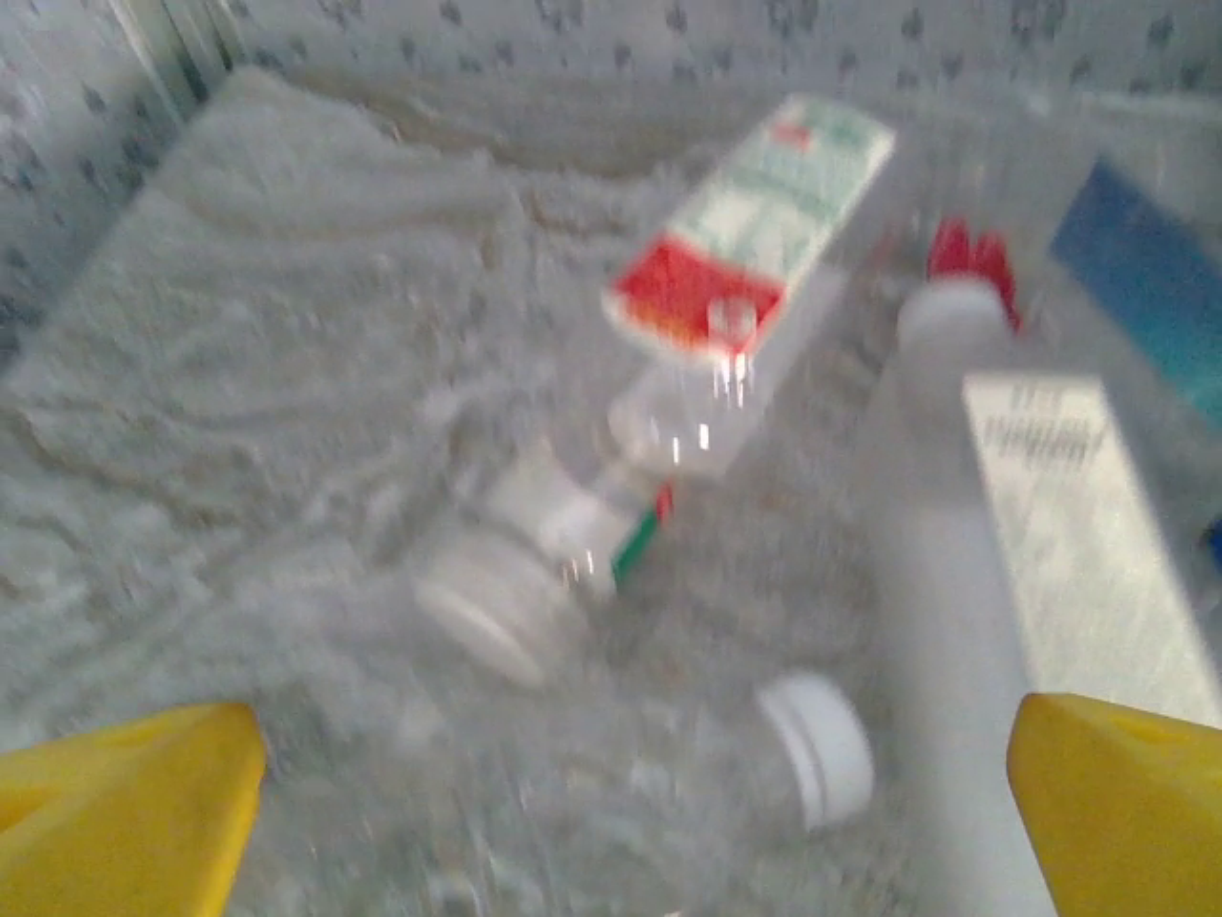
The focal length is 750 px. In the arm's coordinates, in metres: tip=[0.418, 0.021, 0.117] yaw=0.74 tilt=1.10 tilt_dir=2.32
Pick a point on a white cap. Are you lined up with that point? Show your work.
White cap: pixel (810, 751)
Going straight down, the gripper lands at: (635, 872)
Offset right in the image: about 0.038 m
Offset up in the image: about 0.019 m
Image right, in the arm's axes = (cos(yaw), sin(yaw)) = (cos(0.74), sin(0.74)) = (0.738, 0.674)
Image up, in the arm's axes = (-sin(yaw), cos(yaw)) = (-0.674, 0.738)
Move = offset right * image right + offset up * image up = 0.038 * (0.738, 0.674) + 0.019 * (-0.674, 0.738) = (0.015, 0.040) m
New position = tip + move = (0.418, 0.021) + (0.015, 0.040) = (0.433, 0.061) m
Length of the move = sqrt(0.015^2 + 0.040^2) = 0.043 m
Lined up (within 0.02 m)? 0.043 >= 0.02, so no
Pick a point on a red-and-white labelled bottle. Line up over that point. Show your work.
Red-and-white labelled bottle: pixel (745, 230)
Going straight down, the gripper lands at: (635, 872)
Offset right in the image: about 0.031 m
Offset up in the image: about 0.151 m
Image right, in the arm's axes = (cos(yaw), sin(yaw)) = (cos(0.74), sin(0.74)) = (0.738, 0.674)
Image up, in the arm's axes = (-sin(yaw), cos(yaw)) = (-0.674, 0.738)
Move = offset right * image right + offset up * image up = 0.031 * (0.738, 0.674) + 0.151 * (-0.674, 0.738) = (-0.079, 0.132) m
New position = tip + move = (0.418, 0.021) + (-0.079, 0.132) = (0.339, 0.153) m
Length of the move = sqrt((-0.079)^2 + 0.132^2) = 0.154 m
Lined up before the move (within 0.02 m)? 0.154 >= 0.02, so no
